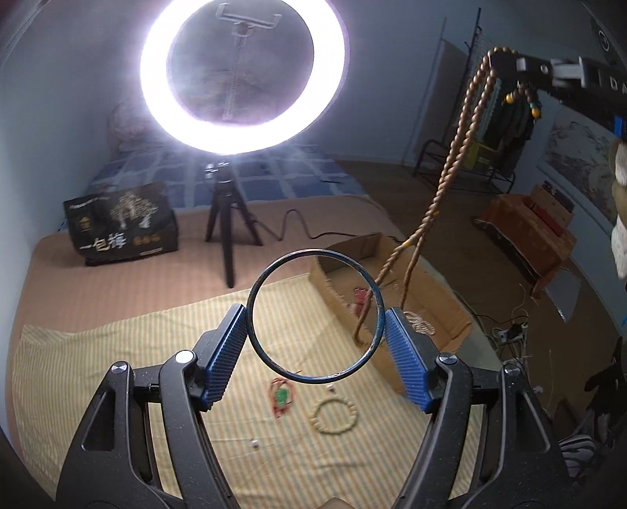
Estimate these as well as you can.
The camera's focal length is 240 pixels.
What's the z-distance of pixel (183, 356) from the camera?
0.070 meters
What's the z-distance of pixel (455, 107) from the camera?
1.363 meters
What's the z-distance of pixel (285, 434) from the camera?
0.230 meters
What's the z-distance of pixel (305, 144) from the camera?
1.067 meters
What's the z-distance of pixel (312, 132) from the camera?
1.614 meters
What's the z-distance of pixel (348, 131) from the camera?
1.701 meters
